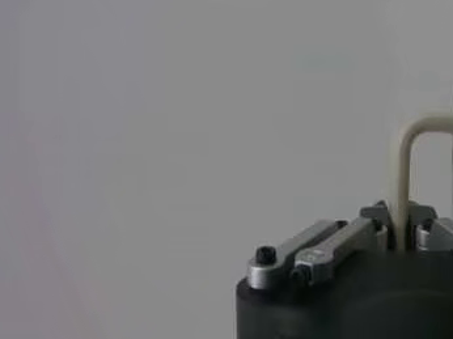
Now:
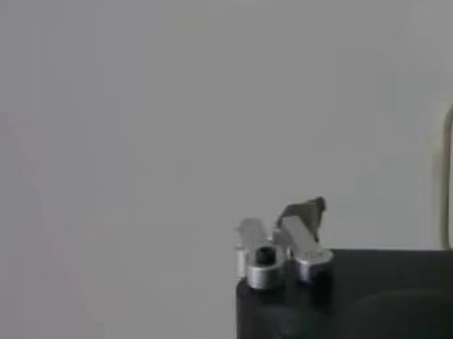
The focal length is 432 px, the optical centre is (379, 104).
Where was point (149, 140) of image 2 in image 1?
[110, 159]
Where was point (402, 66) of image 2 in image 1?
[376, 62]
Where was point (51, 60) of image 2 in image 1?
out of view
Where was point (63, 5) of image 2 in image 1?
[1, 18]
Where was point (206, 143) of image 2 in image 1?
[171, 158]
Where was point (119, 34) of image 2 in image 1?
[67, 46]
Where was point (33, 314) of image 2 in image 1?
out of view
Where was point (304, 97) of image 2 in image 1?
[274, 102]
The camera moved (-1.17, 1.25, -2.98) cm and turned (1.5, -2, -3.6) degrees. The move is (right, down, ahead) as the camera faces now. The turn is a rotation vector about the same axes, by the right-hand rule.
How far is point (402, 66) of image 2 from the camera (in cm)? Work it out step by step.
Match in image 1: (376, 62)
Lens distortion: small
Without the rotation = (376, 62) rotated by (-1.5, 2, 3.6) degrees = (393, 74)
Shift in x = 393 - 402 = -9 px, too small to triangulate
Depth: about 54.5 cm
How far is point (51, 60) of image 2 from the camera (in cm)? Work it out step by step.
Match in image 1: out of view, so can't triangulate
Depth: about 52.8 cm
